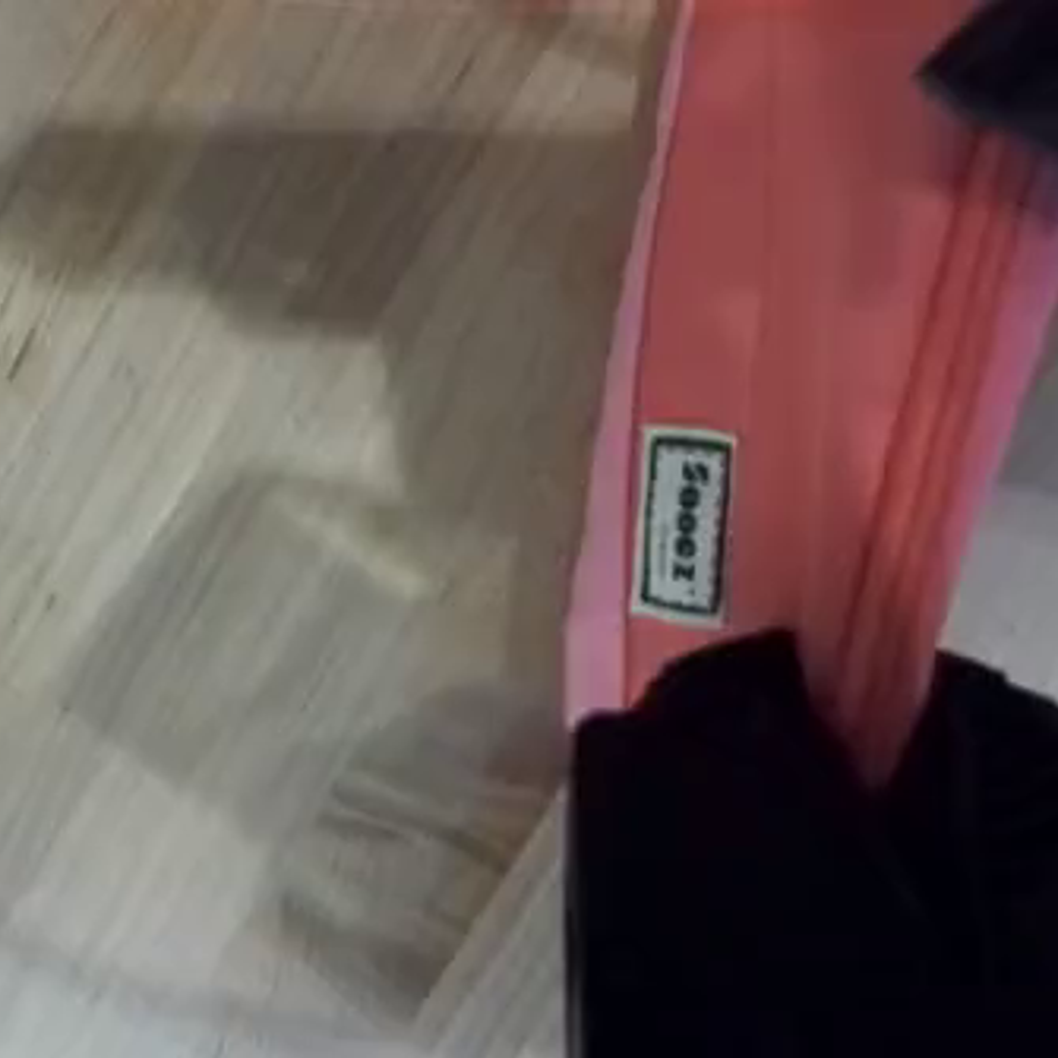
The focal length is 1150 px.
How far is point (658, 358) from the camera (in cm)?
20.1
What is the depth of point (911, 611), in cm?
17.0
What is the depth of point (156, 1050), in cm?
26.1
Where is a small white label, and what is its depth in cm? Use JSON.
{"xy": [686, 456], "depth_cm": 19.8}
